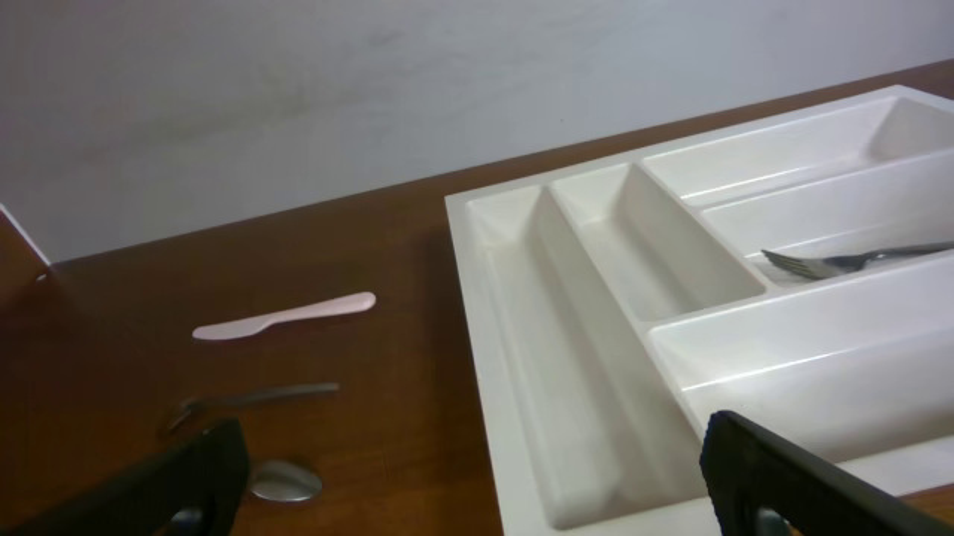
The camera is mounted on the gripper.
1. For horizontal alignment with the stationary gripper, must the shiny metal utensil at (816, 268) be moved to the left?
yep
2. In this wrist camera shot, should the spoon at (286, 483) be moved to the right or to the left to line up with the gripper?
right
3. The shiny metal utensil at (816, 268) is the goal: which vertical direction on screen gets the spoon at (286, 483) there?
up
